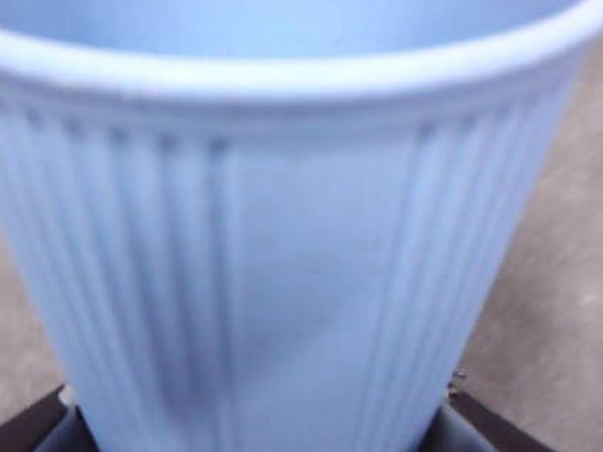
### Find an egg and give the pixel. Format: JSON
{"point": null}

### At which pixel can you see the cup, and how far away, in inches? Format: JSON
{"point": [264, 263], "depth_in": 2.3}

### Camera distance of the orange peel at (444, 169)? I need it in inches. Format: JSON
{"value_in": null}

### Find the depth of the spot at (210, 155). I need it in inches. Format: JSON
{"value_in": 2.0}

